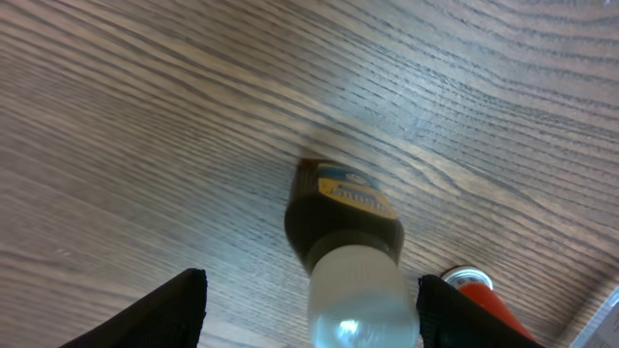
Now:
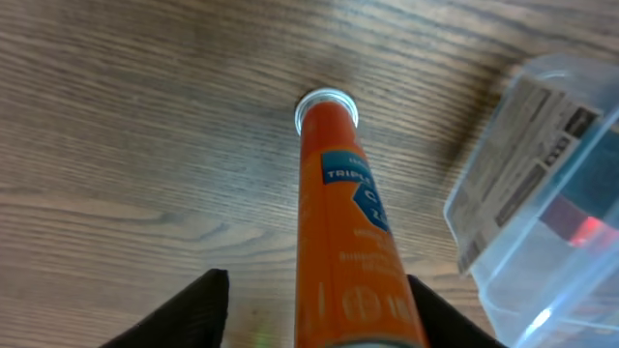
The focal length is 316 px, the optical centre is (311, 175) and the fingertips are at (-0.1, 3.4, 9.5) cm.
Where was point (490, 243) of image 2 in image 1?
out of view
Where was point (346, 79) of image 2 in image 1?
[487, 263]
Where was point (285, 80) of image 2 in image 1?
[439, 256]
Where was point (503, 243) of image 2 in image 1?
out of view
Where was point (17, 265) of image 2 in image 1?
out of view
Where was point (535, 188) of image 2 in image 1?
out of view
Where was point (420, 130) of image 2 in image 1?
[536, 310]
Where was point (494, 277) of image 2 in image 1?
out of view
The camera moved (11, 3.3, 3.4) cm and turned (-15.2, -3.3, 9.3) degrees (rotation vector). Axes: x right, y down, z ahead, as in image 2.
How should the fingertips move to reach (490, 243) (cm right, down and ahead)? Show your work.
In image 1: out of view, so can't triangulate
Estimated depth ~ 13.7 cm
Right of the camera = (x - centre x) * depth / focal length = (490 - 311) * 13.7 / 316 = 7.8 cm
Down from the camera = (y - centre y) * depth / focal length = (243 - 175) * 13.7 / 316 = 2.9 cm
Offset = (right, down, depth) - fingertips = (7.8, 2.9, 13.7) - (-0.1, 3.4, 9.5) = (7.9, -0.5, 4.2) cm
Would closing now pinch that exact spot? no
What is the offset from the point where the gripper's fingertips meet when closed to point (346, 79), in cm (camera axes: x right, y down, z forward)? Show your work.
In image 1: (487, 263)
Lens distortion: small
Corrected for the turn = (487, 263) rotated by (15.2, 3.3, -9.3) degrees = (512, 148)
Disparity in x = 512 - 346 = 166 px
Pixels from centre = 512 - 311 = 201 px
Depth = (focal length * move right - pixels from centre * move ahead) / disparity = (316 * 11 - 201 * 3.4) / 166 = (3476 - 683.4) / 166 = 2792.6 / 166 = 16.8 cm
Right of the camera = (x - centre x) * depth / focal length = (346 - 311) * 16.8 / 316 = 1.9 cm
Down from the camera = (y - centre y) * depth / focal length = (79 - 175) * 16.8 / 316 = -5.1 cm
Offset = (right, down, depth) - fingertips = (1.9, -5.1, 16.8) - (-0.1, 3.4, 9.5) = (2.0, -8.5, 7.3) cm
Would closing now pinch that exact spot? no
